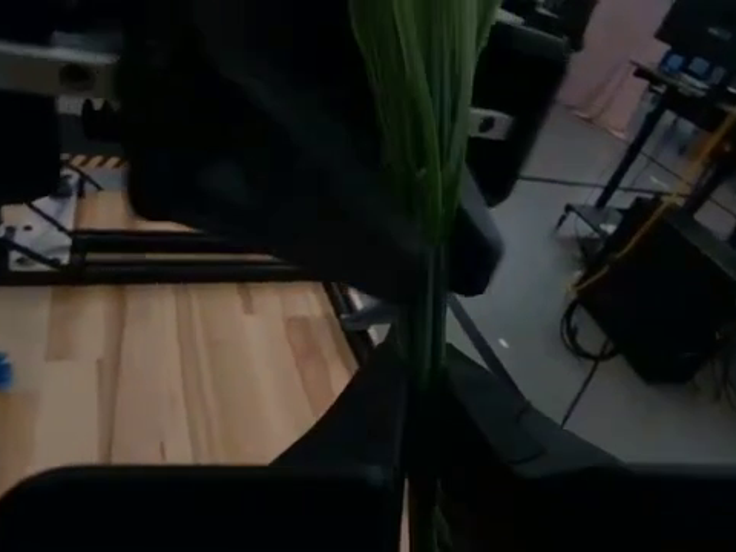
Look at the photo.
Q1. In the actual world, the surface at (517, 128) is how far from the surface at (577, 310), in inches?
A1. around 89.7 inches

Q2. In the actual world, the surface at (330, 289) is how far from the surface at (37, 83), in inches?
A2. around 19.9 inches

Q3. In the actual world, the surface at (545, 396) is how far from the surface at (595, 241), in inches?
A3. around 50.6 inches

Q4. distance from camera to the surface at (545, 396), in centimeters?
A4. around 178.2 centimeters

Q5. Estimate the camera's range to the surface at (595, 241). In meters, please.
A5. around 2.722 meters

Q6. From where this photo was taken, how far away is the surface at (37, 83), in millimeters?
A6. around 105 millimeters

